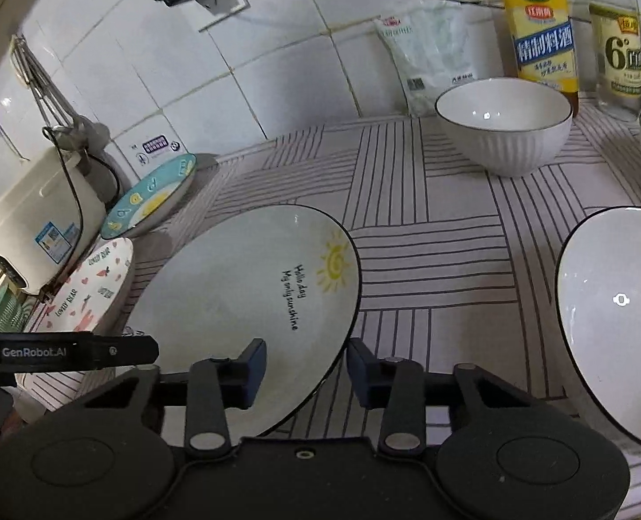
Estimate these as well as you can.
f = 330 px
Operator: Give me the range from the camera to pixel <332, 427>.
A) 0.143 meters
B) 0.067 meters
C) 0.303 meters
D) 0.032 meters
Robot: A
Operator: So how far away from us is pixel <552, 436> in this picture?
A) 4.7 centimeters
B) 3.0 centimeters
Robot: A
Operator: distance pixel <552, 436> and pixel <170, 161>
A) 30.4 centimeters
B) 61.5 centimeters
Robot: B
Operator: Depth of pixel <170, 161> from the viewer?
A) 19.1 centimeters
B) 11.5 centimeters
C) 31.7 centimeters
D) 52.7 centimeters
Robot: D
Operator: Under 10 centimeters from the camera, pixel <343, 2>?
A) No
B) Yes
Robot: A
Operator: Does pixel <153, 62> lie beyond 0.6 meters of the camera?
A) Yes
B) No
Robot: B
